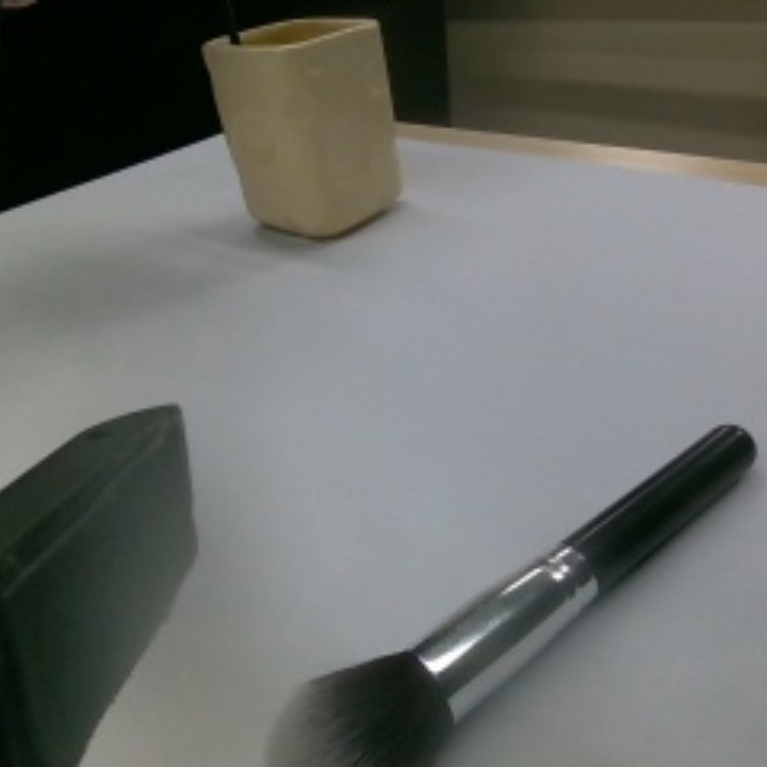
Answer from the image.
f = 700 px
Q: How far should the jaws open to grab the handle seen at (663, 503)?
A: About 1.6 cm across.
